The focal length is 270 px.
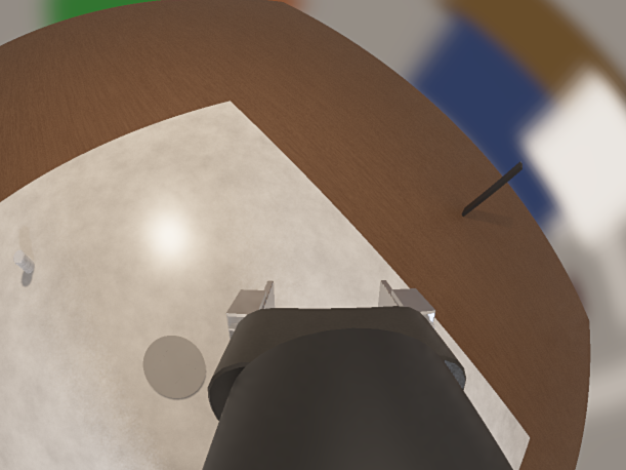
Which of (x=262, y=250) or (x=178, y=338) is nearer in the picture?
(x=178, y=338)

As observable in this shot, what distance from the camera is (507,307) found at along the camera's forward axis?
6.207ft

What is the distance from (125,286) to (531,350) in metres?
2.940

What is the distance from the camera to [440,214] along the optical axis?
2056 mm

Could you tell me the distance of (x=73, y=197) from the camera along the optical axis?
12.98 inches

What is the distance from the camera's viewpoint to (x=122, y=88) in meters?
1.421

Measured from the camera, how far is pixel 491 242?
7.383 feet

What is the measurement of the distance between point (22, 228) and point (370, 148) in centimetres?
220.8

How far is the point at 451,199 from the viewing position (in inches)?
89.49

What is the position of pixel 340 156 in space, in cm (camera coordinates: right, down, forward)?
(20.3, -57.0, 189.0)

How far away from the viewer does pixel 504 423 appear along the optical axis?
43.8cm

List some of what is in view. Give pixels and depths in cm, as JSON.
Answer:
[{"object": "coaster", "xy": [174, 366], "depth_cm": 29.2}, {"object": "cylinder", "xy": [24, 261], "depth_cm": 22.3}]

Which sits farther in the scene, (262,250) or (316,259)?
(316,259)

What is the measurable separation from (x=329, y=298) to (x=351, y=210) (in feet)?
4.126

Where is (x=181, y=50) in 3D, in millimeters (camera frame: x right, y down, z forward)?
(-1235, -1743, 1908)

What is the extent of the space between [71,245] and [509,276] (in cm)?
298.3

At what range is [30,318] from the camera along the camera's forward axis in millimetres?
218

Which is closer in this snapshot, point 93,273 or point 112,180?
point 93,273
